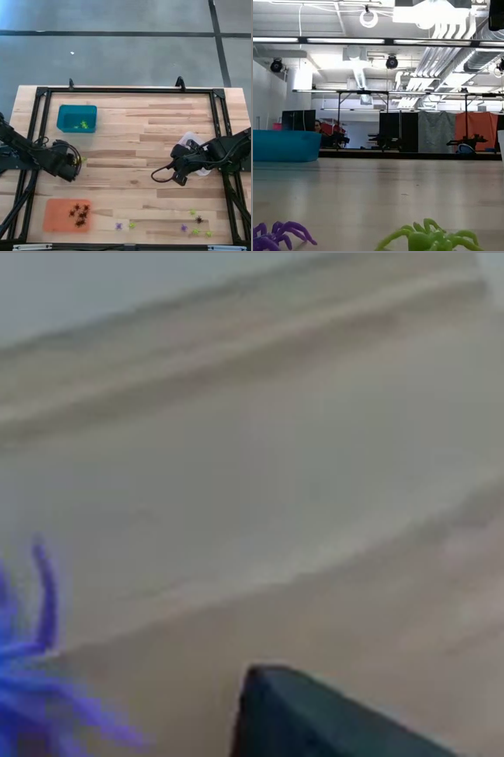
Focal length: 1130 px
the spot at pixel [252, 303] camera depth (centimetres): 11.9
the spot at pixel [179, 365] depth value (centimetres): 11.8
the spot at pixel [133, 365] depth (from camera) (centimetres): 11.7
